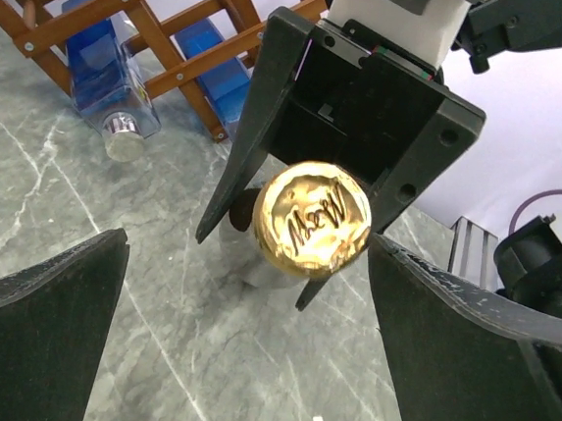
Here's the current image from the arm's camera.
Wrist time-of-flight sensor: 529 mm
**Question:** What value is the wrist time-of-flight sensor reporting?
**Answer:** The wrist time-of-flight sensor is reporting 529 mm.

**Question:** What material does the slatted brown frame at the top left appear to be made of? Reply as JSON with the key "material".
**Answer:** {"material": "wood"}

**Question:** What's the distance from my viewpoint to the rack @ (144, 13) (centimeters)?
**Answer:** Estimated at 43.6 centimetres.

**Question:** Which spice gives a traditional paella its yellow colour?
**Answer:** Saffron

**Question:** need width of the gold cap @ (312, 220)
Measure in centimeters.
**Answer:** 3.0 centimetres

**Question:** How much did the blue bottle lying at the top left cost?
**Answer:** I can't tell what the bottle cost, because a photo like this doesn't show its price.

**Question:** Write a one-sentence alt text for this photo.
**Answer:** A black robotic gripper is positioned around a bottle with a shiny round top, above a grey marble-patterned surface.

